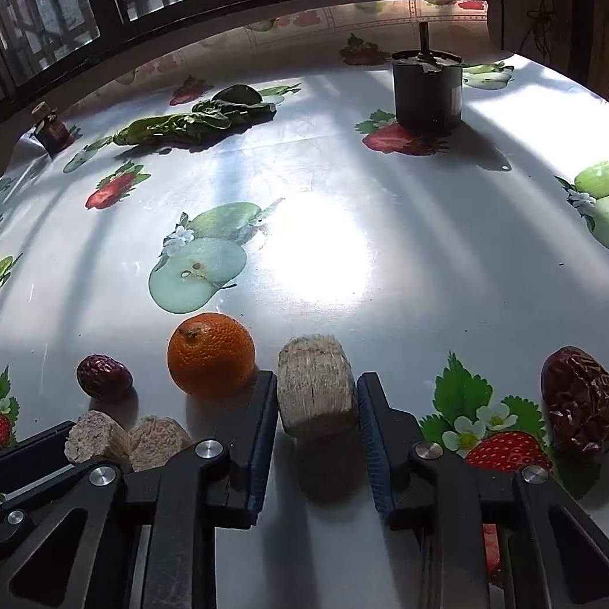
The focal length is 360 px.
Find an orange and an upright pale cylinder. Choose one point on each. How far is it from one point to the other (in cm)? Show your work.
Orange: pixel (210, 354), depth: about 12.5 cm
Upright pale cylinder: pixel (316, 387), depth: about 11.0 cm
Difference across the image: about 3.9 cm
Depth difference = 12.5 - 11.0 = 1.5 cm
Distance = sqrt(difference across the image^2 + depth difference^2) = sqrt(3.9^2 + 1.5^2) = 4.2 cm
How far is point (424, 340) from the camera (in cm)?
14.0
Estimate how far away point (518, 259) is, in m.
0.158
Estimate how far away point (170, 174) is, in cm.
28.1
